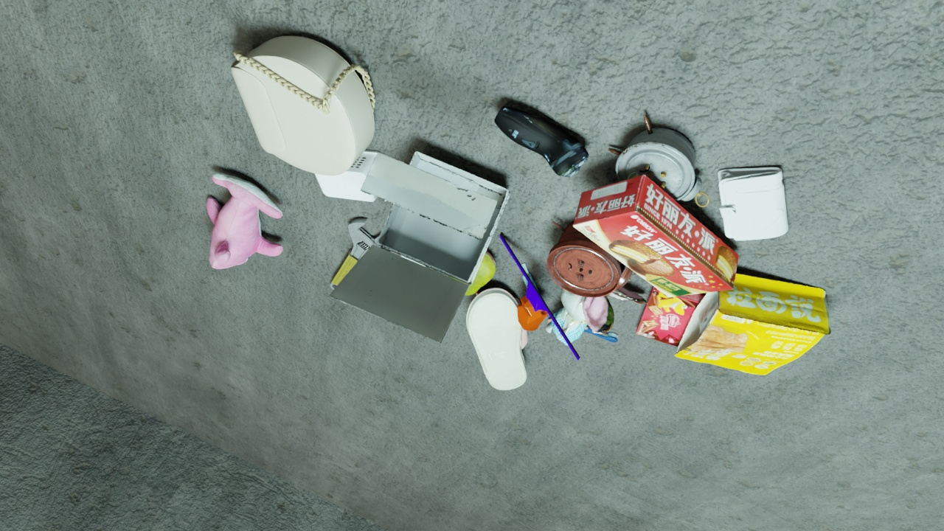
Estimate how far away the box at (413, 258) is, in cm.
99.3
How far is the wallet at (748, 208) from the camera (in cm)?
91.7
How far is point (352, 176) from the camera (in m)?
1.127
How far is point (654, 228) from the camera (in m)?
0.932
